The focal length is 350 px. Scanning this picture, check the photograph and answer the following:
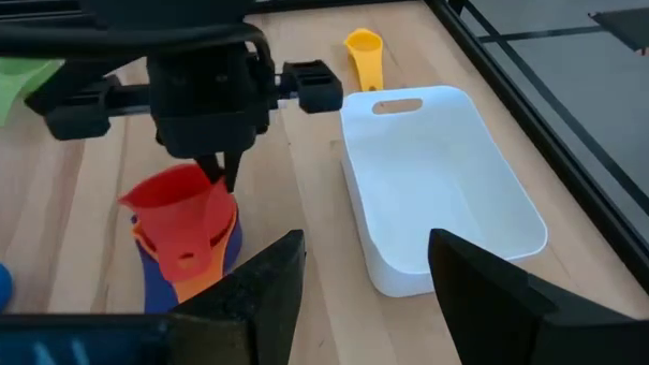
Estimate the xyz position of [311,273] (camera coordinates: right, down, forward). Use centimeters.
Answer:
(-1.2, 8.3, 31.9)

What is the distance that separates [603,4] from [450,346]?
3.02 metres

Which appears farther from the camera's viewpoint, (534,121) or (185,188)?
(534,121)

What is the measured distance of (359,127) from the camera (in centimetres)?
37.3

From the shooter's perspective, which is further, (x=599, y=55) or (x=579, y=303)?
(x=599, y=55)

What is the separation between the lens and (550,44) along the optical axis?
2.02 meters

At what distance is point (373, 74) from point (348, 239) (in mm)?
245

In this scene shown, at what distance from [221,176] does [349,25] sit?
1.330 feet

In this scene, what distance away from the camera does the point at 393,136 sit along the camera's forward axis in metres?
0.40

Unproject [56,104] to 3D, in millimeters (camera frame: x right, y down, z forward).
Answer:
(-149, -43, 195)

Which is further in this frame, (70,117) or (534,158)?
(534,158)

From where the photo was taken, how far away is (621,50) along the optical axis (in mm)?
1995

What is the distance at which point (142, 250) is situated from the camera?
0.27 meters

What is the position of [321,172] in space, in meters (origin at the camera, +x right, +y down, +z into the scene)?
(-0.003, -0.011, 0.388)

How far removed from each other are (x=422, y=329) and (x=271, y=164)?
0.739 feet

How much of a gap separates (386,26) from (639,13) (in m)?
2.75

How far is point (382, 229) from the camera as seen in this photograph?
1.122ft

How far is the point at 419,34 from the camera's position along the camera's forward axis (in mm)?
556

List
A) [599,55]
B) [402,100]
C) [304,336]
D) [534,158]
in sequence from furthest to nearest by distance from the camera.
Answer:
1. [599,55]
2. [534,158]
3. [402,100]
4. [304,336]

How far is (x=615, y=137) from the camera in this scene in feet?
5.14

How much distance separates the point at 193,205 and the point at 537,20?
2.62 metres

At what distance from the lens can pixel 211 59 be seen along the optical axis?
170 millimetres

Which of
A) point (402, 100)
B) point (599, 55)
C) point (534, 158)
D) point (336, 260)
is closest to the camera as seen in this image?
point (336, 260)
